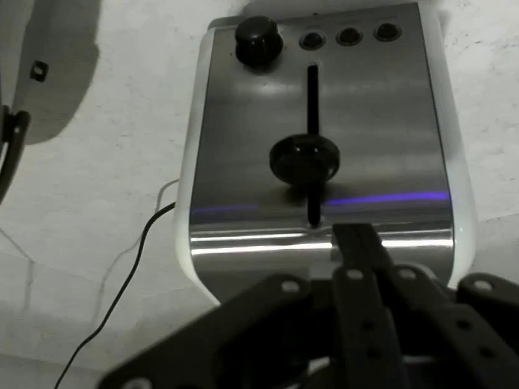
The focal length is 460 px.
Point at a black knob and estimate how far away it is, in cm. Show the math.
Position in the image: (260, 44)
Edge pixels: (258, 16), (260, 66)
Size in the image = √((260 - 258)² + (66 - 16)²) = 50 px
Real size ≈ 2.9 cm
Distance from the camera = focal length · real size / size in the image = 460 · 2.9 / 50 = 26.7 cm
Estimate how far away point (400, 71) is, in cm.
25.5
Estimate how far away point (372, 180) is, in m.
0.232
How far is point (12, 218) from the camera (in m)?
0.641
